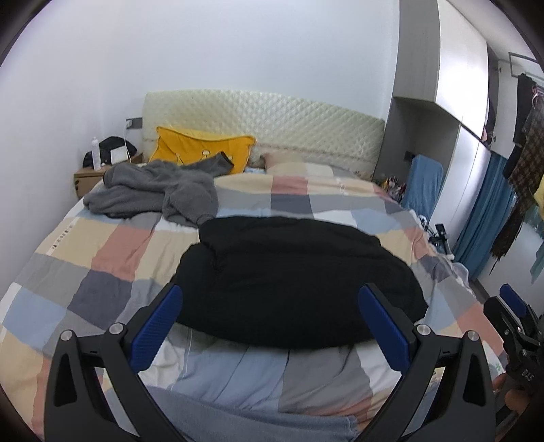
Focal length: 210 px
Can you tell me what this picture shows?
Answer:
It shows a bedroom where dark clothing is spread out on a bed, with gripper fingers reaching in from the bottom of the view.
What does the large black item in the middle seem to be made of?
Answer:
It seems to be made of soft fabric.
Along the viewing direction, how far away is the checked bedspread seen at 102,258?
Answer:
It's roughly 445 mm from the lens.
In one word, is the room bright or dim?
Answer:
Bright
